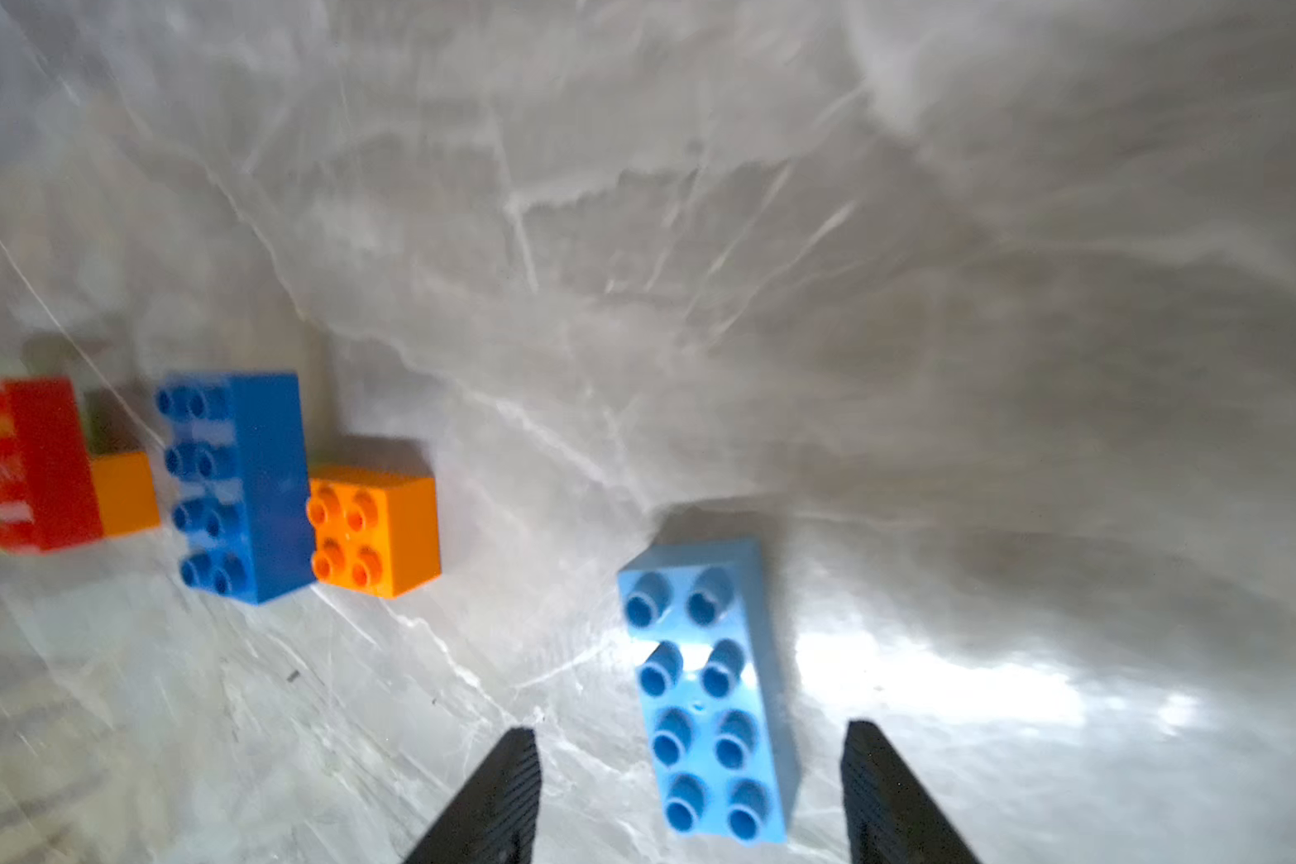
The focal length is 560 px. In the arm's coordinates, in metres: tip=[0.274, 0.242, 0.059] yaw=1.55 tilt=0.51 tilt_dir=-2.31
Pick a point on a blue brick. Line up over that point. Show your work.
Blue brick: pixel (237, 453)
Spot straight below the gripper: (739, 662)
Offset right in the picture: about -0.142 m
Offset up in the picture: about 0.038 m
Picture right, in the arm's axes = (cos(yaw), sin(yaw)) = (cos(1.55), sin(1.55)) = (0.021, 1.000)
Picture up, in the arm's axes = (-sin(yaw), cos(yaw)) = (-1.000, 0.021)
Move = offset right * picture right + offset up * picture up = -0.142 * (0.021, 1.000) + 0.038 * (-1.000, 0.021) = (-0.041, -0.141) m
New position = tip + move = (0.274, 0.242) + (-0.041, -0.141) = (0.233, 0.101) m
Distance to move = sqrt((-0.041)^2 + (-0.141)^2) = 0.147 m
Lined up before moving (within 0.02 m)? 0.147 >= 0.02, so no
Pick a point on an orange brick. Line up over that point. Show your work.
Orange brick: pixel (370, 512)
Spot straight below the gripper: (739, 662)
Offset right in the picture: about -0.113 m
Offset up in the picture: about 0.022 m
Picture right, in the arm's axes = (cos(yaw), sin(yaw)) = (cos(1.55), sin(1.55)) = (0.021, 1.000)
Picture up, in the arm's axes = (-sin(yaw), cos(yaw)) = (-1.000, 0.021)
Move = offset right * picture right + offset up * picture up = -0.113 * (0.021, 1.000) + 0.022 * (-1.000, 0.021) = (-0.024, -0.113) m
New position = tip + move = (0.274, 0.242) + (-0.024, -0.113) = (0.250, 0.129) m
Distance to move = sqrt((-0.024)^2 + (-0.113)^2) = 0.116 m
Lined up before moving (within 0.02 m)? 0.116 >= 0.02, so no
